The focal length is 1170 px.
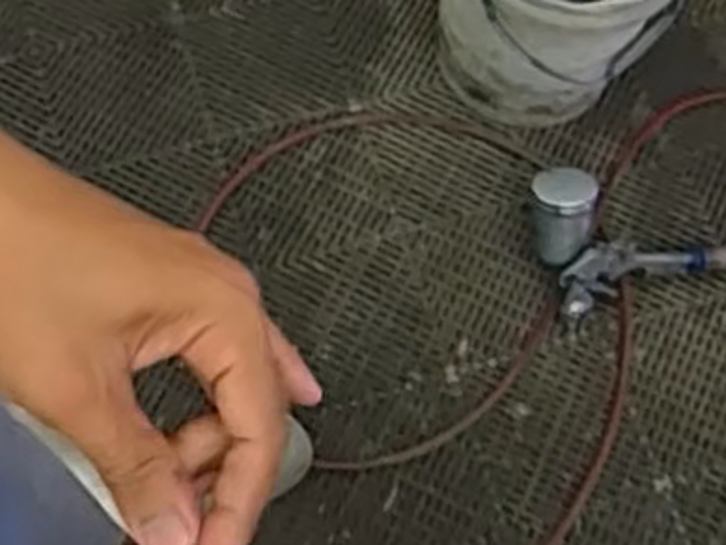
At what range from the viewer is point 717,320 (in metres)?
1.529

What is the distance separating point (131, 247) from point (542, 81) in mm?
1177

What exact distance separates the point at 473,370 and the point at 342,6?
565 mm

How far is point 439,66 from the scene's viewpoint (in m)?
1.626

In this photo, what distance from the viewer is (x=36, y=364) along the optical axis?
0.344 m

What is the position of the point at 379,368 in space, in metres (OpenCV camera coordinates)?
(0.021, 0.118, 1.485)

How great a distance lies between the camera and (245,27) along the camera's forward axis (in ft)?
5.458

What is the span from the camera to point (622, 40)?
1420 mm

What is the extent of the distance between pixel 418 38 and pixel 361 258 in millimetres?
341

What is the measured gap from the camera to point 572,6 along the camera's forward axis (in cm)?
134.2

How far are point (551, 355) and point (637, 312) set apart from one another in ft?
0.423

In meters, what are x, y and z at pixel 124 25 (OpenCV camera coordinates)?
(-0.345, -0.357, 1.659)

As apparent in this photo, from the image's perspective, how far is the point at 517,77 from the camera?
148.1 centimetres

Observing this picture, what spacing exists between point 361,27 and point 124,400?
4.452 ft

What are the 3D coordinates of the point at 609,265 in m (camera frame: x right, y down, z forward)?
(0.304, -0.010, 1.457)

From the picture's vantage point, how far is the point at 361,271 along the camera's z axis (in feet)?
5.054

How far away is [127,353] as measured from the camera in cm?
36.4
